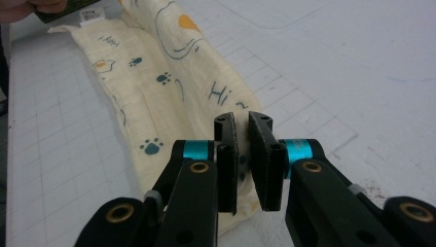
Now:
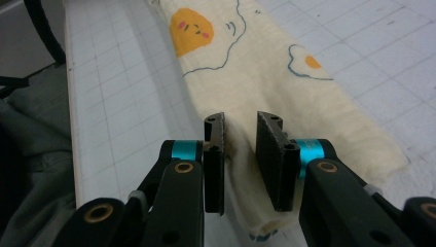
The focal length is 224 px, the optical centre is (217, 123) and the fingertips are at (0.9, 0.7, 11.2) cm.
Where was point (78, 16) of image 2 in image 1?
[23, 73]
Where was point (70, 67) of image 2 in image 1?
[10, 124]
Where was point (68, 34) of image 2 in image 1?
[11, 91]
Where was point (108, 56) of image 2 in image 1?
[49, 113]
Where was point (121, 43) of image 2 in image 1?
[62, 101]
